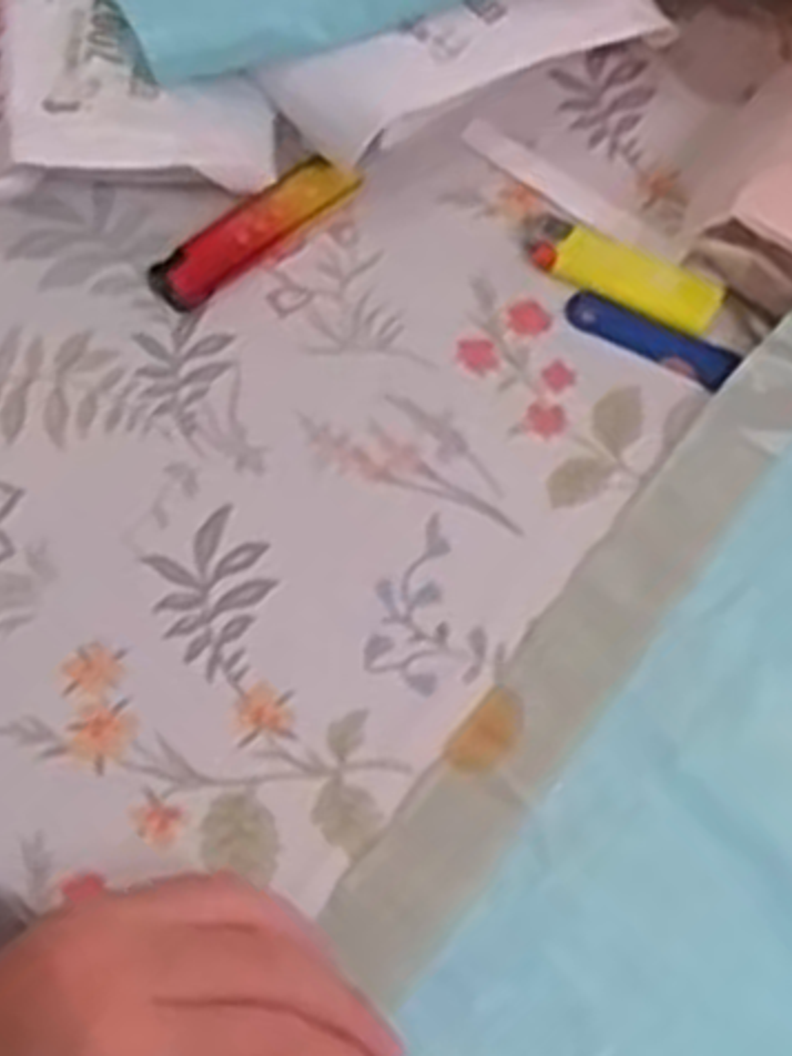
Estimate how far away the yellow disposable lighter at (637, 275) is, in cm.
56.7
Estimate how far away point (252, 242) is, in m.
0.564
